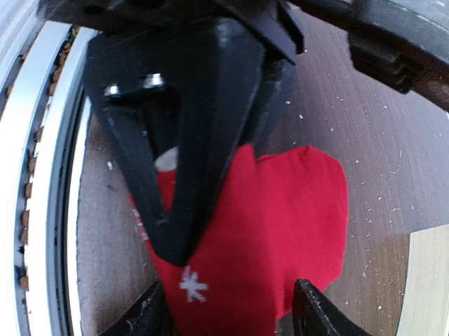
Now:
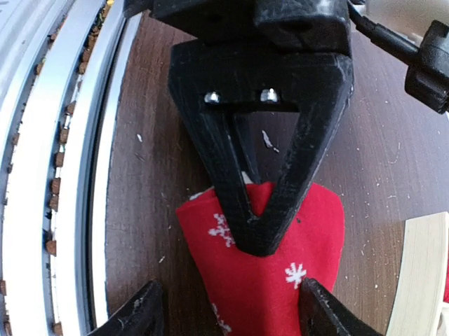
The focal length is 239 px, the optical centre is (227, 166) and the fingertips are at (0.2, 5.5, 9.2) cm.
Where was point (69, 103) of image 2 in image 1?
[38, 128]
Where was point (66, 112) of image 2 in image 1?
[35, 138]
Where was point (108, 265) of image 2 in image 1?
[83, 303]
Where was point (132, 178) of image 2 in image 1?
[103, 210]
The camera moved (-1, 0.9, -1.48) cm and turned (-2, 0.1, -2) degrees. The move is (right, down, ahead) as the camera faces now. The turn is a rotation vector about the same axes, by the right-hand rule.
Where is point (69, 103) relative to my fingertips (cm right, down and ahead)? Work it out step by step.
In image 1: (38, 128)
Lens distortion: too large to triangulate
Depth by eye ≈ 11.3 cm
Right of the camera ≈ -9.1 cm
Down from the camera ≈ -3.6 cm
From the fingertips = (right, down, depth) - fingertips = (-9.1, -3.6, 11.3) - (0.2, 5.5, 9.2) = (-9.3, -9.1, 2.1) cm
Between the fingers? no
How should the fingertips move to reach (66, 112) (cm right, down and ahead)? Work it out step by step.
In image 1: (35, 138)
Lens distortion: too large to triangulate
Depth by eye ≈ 11.0 cm
Right of the camera ≈ -9.0 cm
Down from the camera ≈ -3.0 cm
From the fingertips = (right, down, depth) - fingertips = (-9.0, -3.0, 11.0) - (0.2, 5.5, 9.2) = (-9.2, -8.5, 1.8) cm
Between the fingers? no
